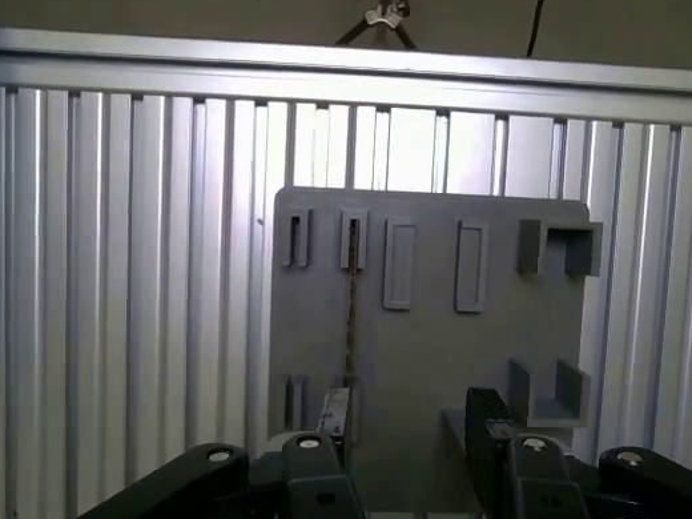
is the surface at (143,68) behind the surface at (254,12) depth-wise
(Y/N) N
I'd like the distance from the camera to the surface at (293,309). About 13.5 inches
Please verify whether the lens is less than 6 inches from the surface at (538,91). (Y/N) N
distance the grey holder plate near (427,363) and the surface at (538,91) About 7.7 inches
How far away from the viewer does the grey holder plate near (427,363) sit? About 13.6 inches
